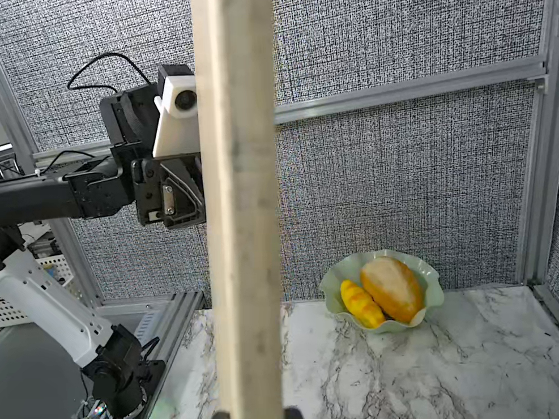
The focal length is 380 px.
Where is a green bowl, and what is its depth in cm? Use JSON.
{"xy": [349, 268], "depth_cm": 83.4}
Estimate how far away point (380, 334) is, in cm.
73.9
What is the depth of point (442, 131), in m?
0.710
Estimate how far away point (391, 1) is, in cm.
63.0
